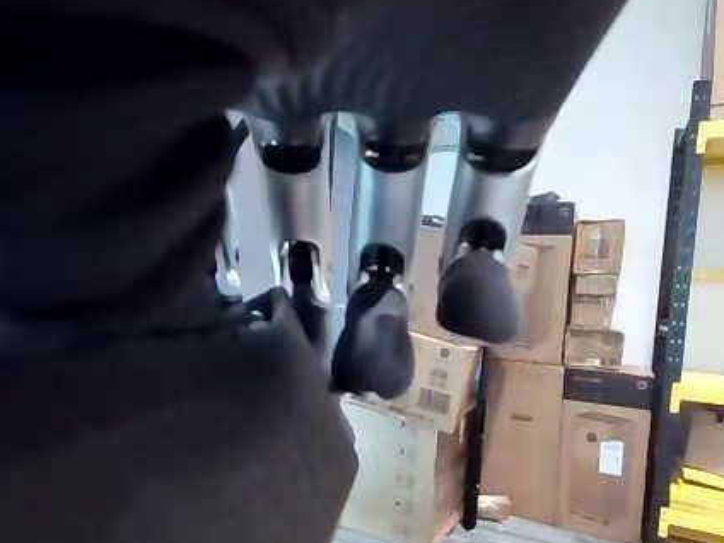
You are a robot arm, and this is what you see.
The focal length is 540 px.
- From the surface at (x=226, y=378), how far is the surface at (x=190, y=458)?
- 1.4 cm
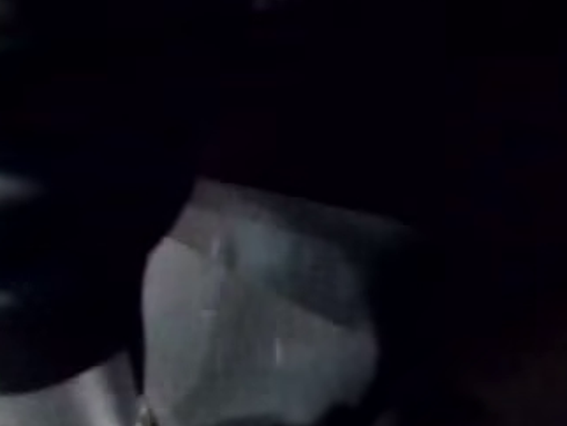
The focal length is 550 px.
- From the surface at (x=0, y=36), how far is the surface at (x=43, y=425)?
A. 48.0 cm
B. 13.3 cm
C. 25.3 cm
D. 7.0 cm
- D. 7.0 cm
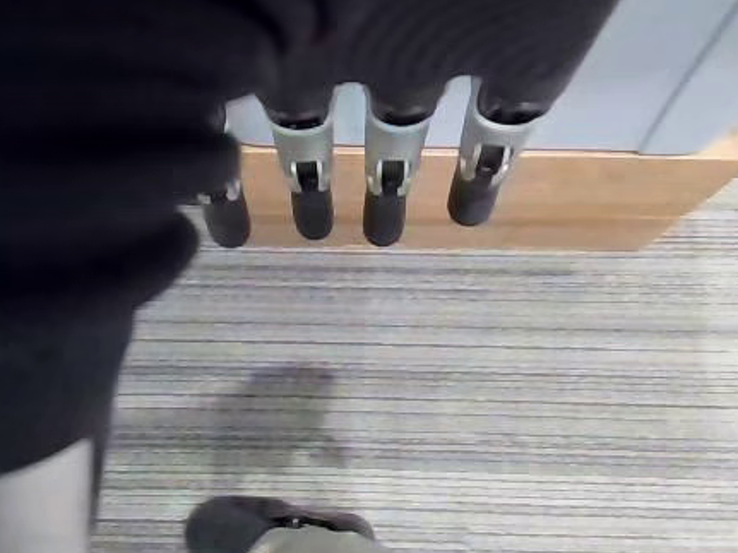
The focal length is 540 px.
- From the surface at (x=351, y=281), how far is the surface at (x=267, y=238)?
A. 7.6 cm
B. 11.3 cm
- B. 11.3 cm
